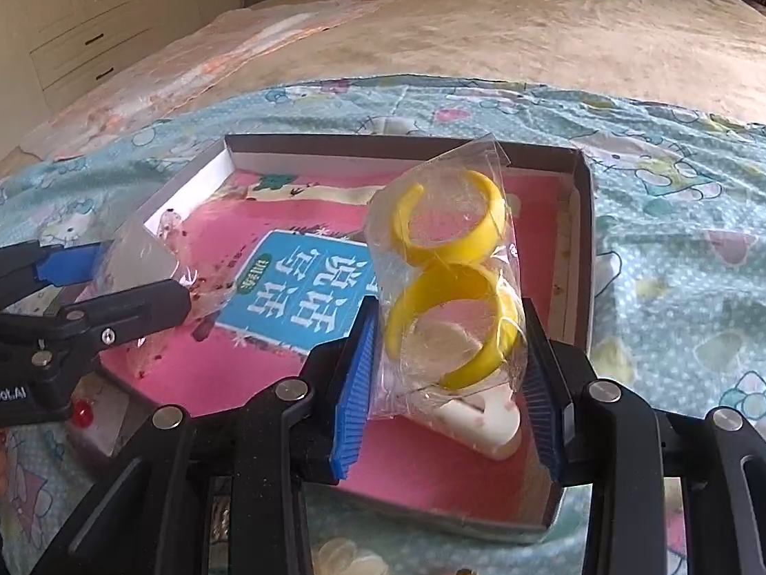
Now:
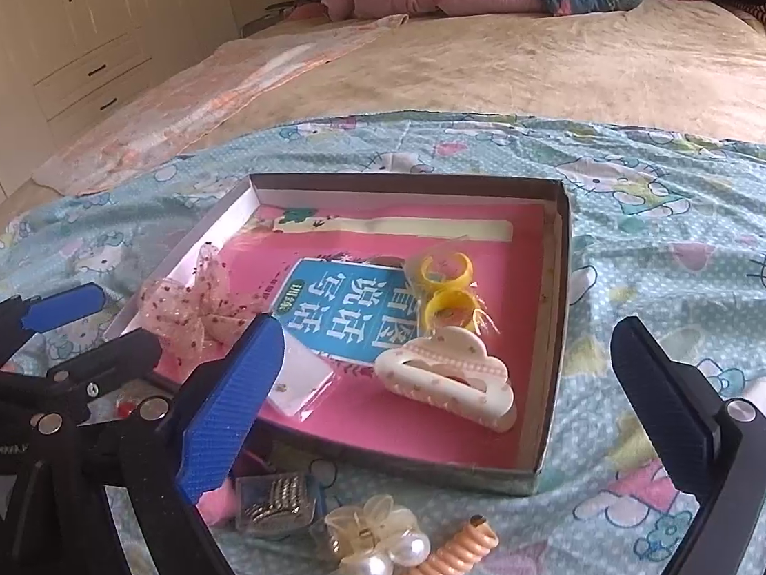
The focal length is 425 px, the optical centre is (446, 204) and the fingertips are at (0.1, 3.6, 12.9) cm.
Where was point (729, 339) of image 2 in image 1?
out of view
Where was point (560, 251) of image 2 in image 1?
[579, 231]
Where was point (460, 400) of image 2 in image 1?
[449, 420]
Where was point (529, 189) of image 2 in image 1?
[542, 158]
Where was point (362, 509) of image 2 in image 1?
[318, 553]
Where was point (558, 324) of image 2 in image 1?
[578, 320]
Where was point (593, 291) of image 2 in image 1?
[618, 283]
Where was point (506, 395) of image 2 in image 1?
[510, 416]
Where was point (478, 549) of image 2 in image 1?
out of view
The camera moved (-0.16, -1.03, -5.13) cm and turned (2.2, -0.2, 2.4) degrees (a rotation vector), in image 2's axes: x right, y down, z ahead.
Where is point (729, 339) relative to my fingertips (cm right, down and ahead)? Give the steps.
In image 1: out of view, so can't triangulate
Estimated depth ≈ 20.9 cm
Right of the camera ≈ 17.4 cm
Down from the camera ≈ 8.3 cm
Offset = (right, down, depth) - fingertips = (17.4, 8.3, 20.9) - (0.1, 3.6, 12.9) = (17.3, 4.7, 8.0) cm
Between the fingers? no
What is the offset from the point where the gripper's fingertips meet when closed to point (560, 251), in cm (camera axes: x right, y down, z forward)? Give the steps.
In image 1: (579, 231)
Lens distortion: small
Without the rotation = (579, 231) rotated by (-2.2, 0.2, -2.4) degrees = (582, 242)
Disparity in x = 582 - 560 = 22 px
Pixels from centre = 582 - 446 = 136 px
Depth = (focal length * move right - pixels from centre * move ahead) / disparity = (425 * (-0.16) - 136 * (-5.13)) / 22 = (-68 - (-697.68)) / 22 = 629.68 / 22 = 28.6 cm
Right of the camera ≈ 7.9 cm
Down from the camera ≈ 3.2 cm
Offset = (right, down, depth) - fingertips = (7.9, 3.2, 28.6) - (0.1, 3.6, 12.9) = (7.8, -0.4, 15.7) cm
Between the fingers? no
